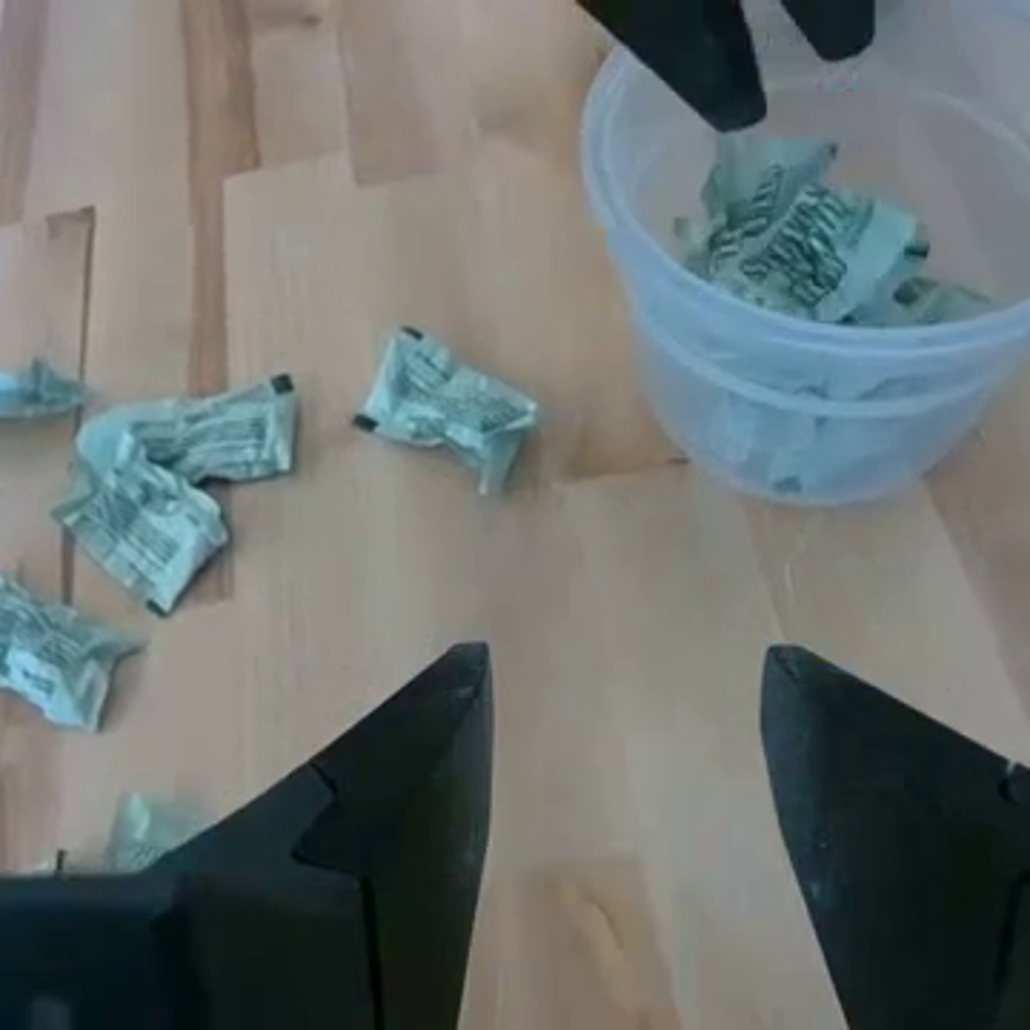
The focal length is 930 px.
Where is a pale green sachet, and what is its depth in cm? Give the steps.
Pixel: (7, 633)
Edges: (0, 685), (42, 598)
Apparent size = √((42 - 0)² + (685 - 598)²) = 97 px
Real size ≈ 2.3 cm
Distance = focal length × real size / apparent size = 930 × 2.3 / 97 = 22.1 cm
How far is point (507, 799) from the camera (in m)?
0.206
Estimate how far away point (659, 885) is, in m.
0.195
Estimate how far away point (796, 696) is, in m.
0.092
